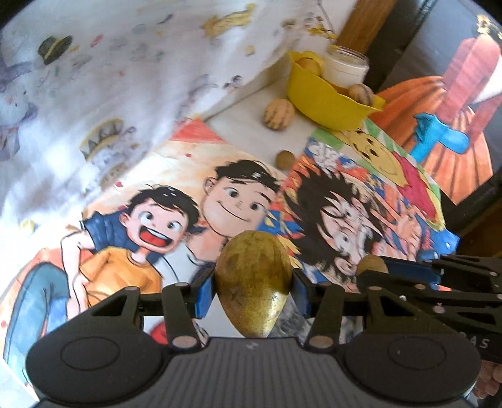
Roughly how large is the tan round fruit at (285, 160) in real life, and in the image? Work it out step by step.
Actual size: about 2.7 cm
Opposite edges: (285, 150), (285, 170)
Size in pixels = 170 - 150 = 20 px
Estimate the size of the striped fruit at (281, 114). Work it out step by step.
Actual size: about 4.5 cm
Opposite edges: (264, 112), (293, 116)
Size in pixels = sqrt((293 - 264)^2 + (116 - 112)^2) = 29 px
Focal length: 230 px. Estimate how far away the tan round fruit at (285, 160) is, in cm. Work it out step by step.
Distance = focal length * actual size / size in pixels = 230 * 2.7 / 20 = 31.1 cm
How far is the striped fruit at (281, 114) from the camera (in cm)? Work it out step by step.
Distance = focal length * actual size / size in pixels = 230 * 4.5 / 29 = 35.7 cm
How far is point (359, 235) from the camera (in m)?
0.296
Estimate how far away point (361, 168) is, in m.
0.364
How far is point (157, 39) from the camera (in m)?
0.101
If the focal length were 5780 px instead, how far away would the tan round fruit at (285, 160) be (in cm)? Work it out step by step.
Distance = focal length * actual size / size in pixels = 5780 * 2.7 / 20 = 780.3 cm
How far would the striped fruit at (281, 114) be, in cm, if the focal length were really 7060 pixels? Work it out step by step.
Distance = focal length * actual size / size in pixels = 7060 * 4.5 / 29 = 1095.5 cm
